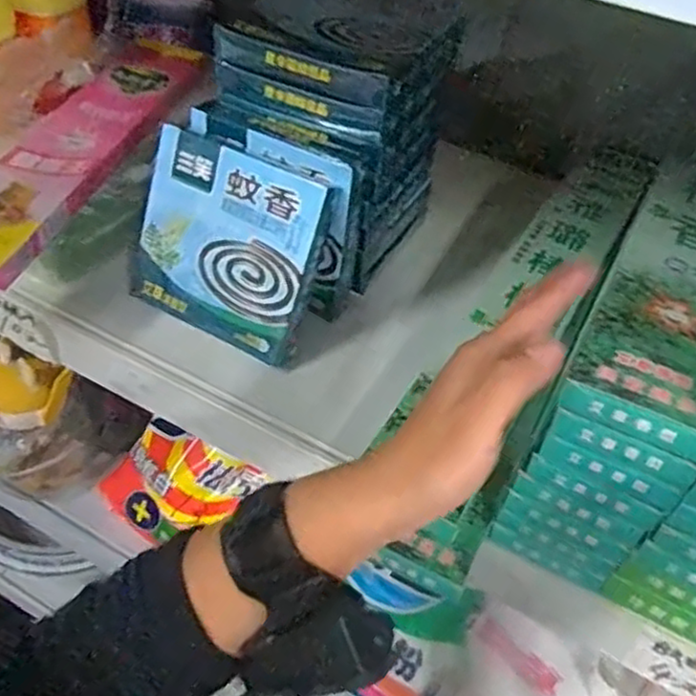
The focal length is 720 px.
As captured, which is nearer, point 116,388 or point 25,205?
point 25,205

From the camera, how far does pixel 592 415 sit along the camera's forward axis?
0.343m

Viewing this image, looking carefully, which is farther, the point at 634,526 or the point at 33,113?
the point at 33,113

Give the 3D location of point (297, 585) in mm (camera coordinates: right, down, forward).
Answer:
(-22, 102, 308)

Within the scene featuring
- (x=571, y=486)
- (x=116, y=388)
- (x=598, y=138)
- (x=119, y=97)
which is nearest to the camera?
(x=571, y=486)

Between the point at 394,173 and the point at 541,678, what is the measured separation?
1.278 feet

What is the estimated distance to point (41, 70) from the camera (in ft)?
1.892

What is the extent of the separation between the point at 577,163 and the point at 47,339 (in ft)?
1.669

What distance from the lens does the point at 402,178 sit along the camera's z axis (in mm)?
565

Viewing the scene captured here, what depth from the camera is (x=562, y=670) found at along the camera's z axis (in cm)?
52.3

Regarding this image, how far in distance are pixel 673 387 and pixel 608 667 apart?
1.087 ft

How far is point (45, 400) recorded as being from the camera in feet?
2.387

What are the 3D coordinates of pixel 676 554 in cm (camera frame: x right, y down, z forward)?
(17.1, 10.7, 37.4)

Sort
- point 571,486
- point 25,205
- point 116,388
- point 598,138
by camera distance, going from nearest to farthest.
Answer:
point 571,486 < point 25,205 < point 116,388 < point 598,138

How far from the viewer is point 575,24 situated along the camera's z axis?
2.097ft

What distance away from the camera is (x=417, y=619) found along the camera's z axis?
2.293 feet

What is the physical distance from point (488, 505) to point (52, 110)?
1.509 feet

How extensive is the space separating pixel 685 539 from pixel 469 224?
1.269 ft

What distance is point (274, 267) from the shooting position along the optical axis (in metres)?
0.499

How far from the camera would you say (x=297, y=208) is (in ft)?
1.567

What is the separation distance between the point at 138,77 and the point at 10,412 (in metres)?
0.357

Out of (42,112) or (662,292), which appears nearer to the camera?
(662,292)

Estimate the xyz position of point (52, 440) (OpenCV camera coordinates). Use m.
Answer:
(-0.339, 0.106, 0.822)
